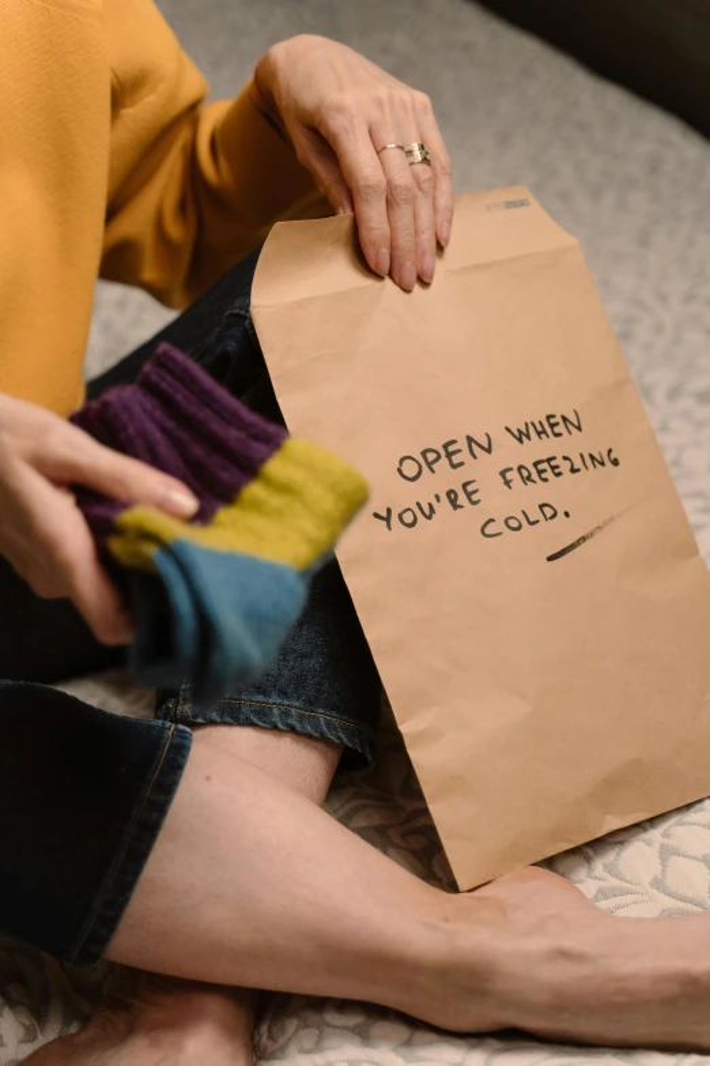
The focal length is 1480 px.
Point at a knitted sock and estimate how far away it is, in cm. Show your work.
Position in the image: (233, 528)
Edges: (176, 349), (235, 686)
Span in the image = √((235 − 176)² + (686 − 349)²) = 342 px
Real span ≈ 18.0 cm
Distance from the camera = focal length × real span / span in the image = 1480 × 18.0 / 342 = 77.9 cm
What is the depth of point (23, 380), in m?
1.104
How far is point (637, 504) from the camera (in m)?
1.083
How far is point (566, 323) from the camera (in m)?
1.098
